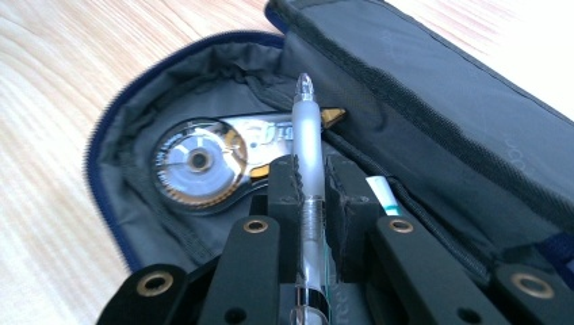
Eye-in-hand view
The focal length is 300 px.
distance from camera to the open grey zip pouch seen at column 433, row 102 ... 13 cm
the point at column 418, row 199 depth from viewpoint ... 14 cm
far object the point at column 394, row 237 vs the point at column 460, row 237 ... the point at column 460, row 237
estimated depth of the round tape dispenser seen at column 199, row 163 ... 14 cm
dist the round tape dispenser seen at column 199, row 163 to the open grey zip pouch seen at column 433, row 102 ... 11 cm
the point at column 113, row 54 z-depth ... 21 cm
